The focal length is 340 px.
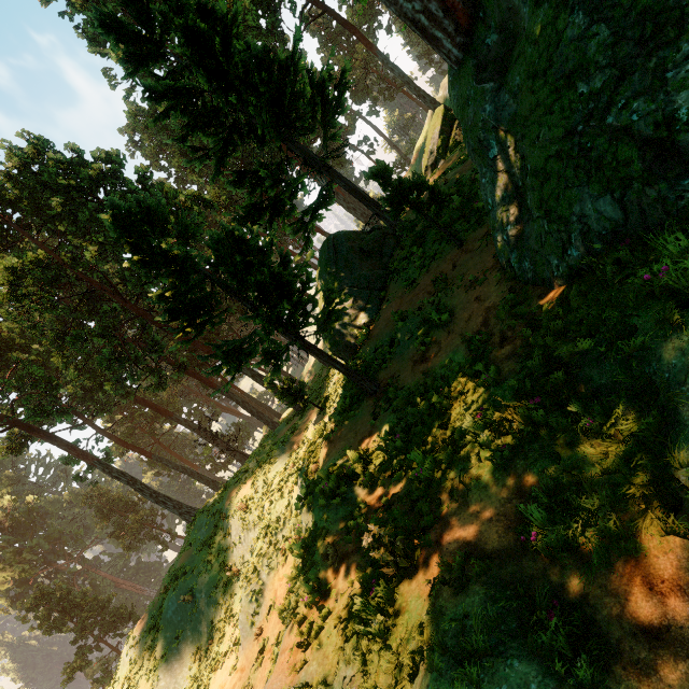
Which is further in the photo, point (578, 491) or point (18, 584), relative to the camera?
point (18, 584)

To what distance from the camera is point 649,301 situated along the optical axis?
11.8 feet

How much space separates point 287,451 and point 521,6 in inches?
794

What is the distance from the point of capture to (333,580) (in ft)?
21.1

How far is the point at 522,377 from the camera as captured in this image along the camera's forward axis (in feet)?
18.5

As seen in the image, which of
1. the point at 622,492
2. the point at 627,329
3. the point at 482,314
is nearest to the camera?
the point at 622,492

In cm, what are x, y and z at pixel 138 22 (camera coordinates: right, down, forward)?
(-771, -1206, 1289)

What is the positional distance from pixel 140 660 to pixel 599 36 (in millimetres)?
31159

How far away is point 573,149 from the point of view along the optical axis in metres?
5.05

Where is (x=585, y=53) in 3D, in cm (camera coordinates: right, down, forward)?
(325, -394, 466)

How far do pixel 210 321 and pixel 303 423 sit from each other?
44.7 ft

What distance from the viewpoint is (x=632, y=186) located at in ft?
13.9

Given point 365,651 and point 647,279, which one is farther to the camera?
point 365,651

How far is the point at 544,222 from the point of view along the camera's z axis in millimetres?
6047

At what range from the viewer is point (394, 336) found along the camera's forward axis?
37.2ft

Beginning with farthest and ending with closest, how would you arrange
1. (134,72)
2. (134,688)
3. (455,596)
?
(134,688) > (134,72) > (455,596)

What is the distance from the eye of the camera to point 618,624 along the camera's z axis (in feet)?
9.26

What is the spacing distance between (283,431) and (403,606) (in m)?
21.8

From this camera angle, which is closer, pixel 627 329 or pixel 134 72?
pixel 627 329

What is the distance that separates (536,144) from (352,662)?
336 inches

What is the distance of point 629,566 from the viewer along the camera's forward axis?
3.03 m

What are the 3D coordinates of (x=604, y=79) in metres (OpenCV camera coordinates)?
(3.33, -3.40, 4.41)

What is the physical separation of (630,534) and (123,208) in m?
10.9
